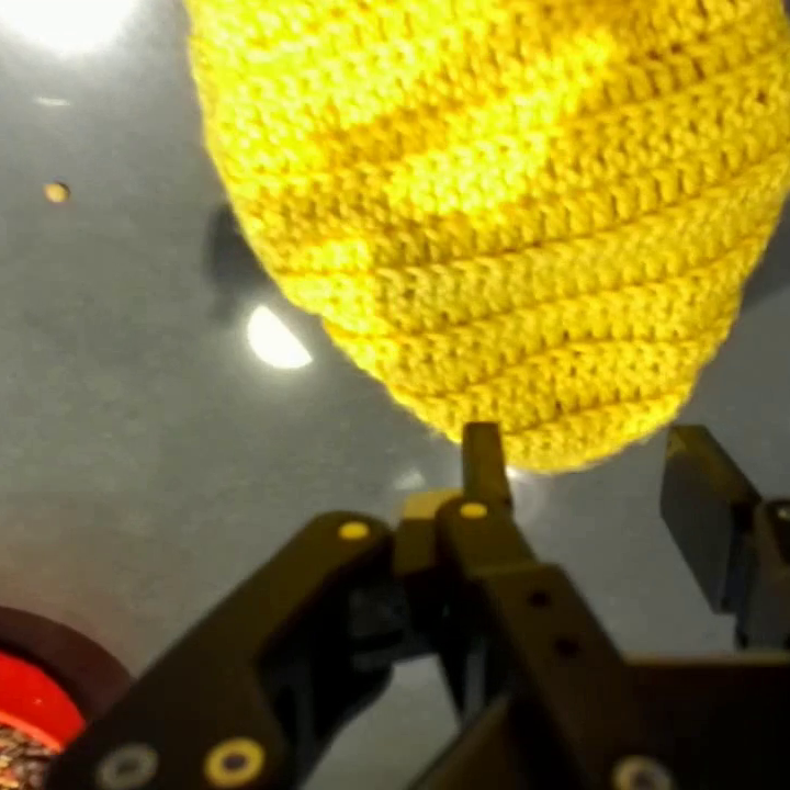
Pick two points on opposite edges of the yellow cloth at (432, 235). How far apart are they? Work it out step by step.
Actual size: about 12.0 cm
Edge pixels: (246, 235), (769, 235)
Size in the image = 769 - 246 = 523 px
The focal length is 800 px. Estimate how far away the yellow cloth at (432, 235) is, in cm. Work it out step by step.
Depth = focal length * actual size / size in the image = 800 * 12.0 / 523 = 18.4 cm
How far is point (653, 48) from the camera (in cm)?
15.7
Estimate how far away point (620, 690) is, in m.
0.080
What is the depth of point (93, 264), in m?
0.250
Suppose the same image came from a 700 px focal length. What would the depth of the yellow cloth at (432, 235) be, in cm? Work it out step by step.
Depth = focal length * actual size / size in the image = 700 * 12.0 / 523 = 16.1 cm
